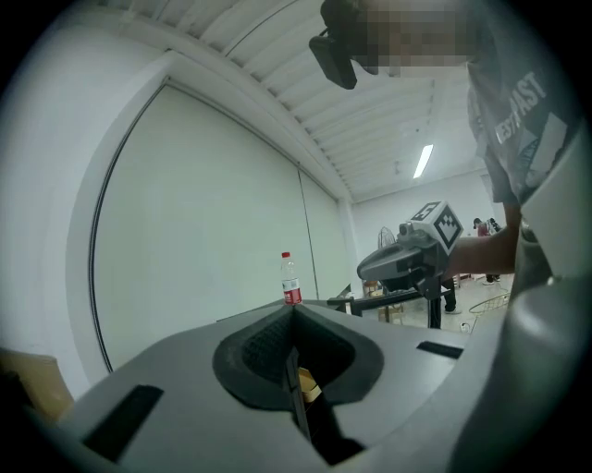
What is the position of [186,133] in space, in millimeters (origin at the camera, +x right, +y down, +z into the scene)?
(-685, -651, 629)

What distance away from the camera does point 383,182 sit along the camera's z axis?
2629 mm

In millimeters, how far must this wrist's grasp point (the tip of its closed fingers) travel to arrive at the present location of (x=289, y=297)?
409

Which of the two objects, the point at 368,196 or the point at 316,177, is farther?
the point at 368,196

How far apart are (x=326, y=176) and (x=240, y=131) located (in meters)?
1.411

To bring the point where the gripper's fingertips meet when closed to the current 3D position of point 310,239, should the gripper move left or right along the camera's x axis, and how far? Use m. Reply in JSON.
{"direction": "right", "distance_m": 0.172}

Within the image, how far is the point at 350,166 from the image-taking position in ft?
7.119

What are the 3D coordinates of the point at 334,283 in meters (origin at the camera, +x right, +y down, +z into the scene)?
(0.556, 0.664, 1.854)

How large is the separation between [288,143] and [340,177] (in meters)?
1.453

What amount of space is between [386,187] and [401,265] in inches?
138.60

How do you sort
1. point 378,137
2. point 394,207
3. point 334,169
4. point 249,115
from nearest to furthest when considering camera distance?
point 249,115
point 378,137
point 334,169
point 394,207

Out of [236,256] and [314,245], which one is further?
[314,245]

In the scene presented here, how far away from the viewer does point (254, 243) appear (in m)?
0.946

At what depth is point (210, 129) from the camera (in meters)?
0.775

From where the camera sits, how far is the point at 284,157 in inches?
60.92

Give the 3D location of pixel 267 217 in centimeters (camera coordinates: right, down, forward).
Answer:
(-21.7, -14.9, 111.0)

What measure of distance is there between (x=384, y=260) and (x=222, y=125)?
135.0 centimetres

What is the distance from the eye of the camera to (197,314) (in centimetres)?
54.8

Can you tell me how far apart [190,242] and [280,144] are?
1.338 metres

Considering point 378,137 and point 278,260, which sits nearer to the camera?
point 278,260

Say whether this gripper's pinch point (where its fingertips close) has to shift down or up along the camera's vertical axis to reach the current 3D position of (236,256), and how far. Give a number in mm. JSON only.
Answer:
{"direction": "down", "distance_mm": 72}

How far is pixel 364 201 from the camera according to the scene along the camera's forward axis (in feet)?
10.307

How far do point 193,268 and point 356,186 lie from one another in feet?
10.171

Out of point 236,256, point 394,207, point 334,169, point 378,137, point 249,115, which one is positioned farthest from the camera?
point 394,207

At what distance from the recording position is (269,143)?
1291 millimetres

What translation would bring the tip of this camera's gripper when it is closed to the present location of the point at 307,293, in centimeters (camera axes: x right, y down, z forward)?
(12.0, 51.8, 121.0)

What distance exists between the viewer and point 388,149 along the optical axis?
5.670ft
